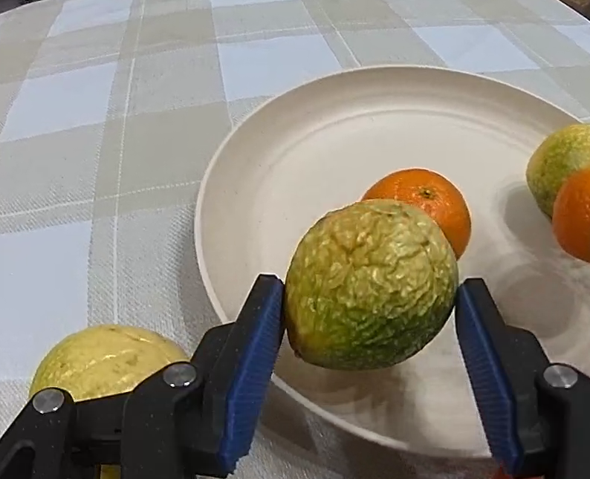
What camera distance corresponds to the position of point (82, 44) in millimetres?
366

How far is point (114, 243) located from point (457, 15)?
1.276 feet

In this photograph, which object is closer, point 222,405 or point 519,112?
point 222,405

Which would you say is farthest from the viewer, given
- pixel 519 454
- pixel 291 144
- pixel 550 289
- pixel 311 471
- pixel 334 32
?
pixel 334 32

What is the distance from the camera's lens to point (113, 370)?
0.12 m

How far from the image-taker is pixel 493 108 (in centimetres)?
26.6

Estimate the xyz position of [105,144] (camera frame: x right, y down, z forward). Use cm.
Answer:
(-12.4, -5.7, 27.5)

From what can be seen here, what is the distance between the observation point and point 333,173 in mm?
246

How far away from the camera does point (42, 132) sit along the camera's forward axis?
0.28 m

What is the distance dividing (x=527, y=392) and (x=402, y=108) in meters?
0.23

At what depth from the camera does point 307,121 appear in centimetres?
25.8

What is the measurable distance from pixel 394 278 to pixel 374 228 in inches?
0.57

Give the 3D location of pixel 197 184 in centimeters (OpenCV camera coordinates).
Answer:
(-5.5, -2.9, 25.1)

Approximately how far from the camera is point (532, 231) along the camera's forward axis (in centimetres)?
21.8

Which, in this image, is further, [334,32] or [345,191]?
[334,32]

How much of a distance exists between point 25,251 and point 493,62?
14.68 inches

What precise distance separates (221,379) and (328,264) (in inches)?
1.68

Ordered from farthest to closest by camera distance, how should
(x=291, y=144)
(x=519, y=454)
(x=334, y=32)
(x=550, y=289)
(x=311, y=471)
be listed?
(x=334, y=32), (x=291, y=144), (x=550, y=289), (x=311, y=471), (x=519, y=454)

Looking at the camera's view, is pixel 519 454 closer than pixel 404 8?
Yes

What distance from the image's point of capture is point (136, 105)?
301 mm

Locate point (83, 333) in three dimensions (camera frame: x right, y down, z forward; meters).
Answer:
(-0.070, 0.032, 0.137)

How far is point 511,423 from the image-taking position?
0.232 ft

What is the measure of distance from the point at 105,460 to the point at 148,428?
1.6 cm
